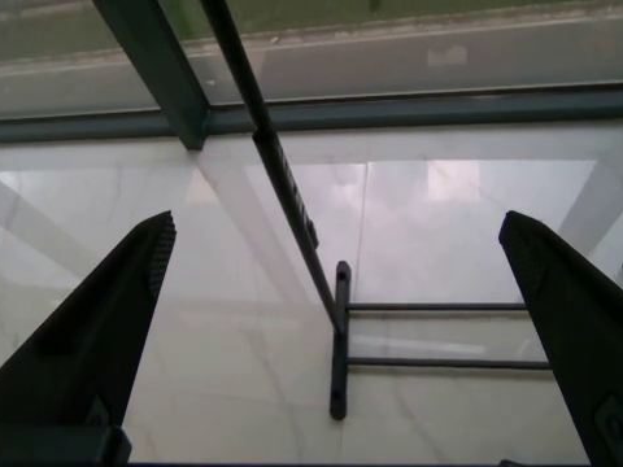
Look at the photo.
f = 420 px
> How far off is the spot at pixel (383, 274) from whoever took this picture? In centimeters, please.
113.3 centimeters, roughly.
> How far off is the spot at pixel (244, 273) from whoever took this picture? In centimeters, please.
121.1 centimeters, roughly.
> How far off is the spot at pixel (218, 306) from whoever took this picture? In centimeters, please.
117.7 centimeters, roughly.
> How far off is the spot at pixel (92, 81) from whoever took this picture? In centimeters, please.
137.9 centimeters, roughly.
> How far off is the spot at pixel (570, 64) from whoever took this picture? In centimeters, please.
117.8 centimeters, roughly.
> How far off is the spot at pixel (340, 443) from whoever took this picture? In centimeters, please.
96.6 centimeters, roughly.
